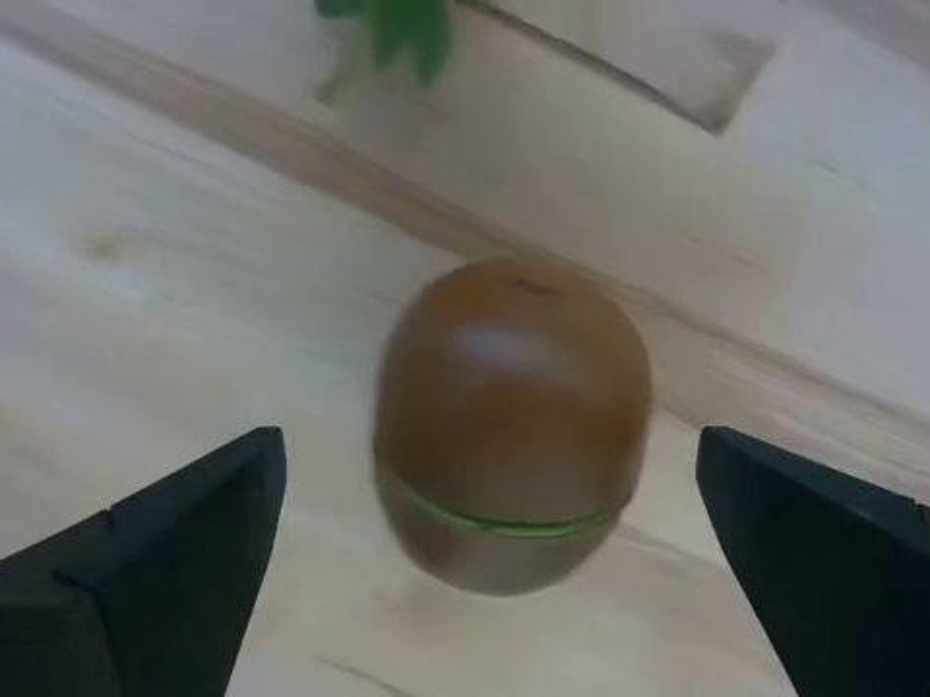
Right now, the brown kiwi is one centimetre from the gripper tips.
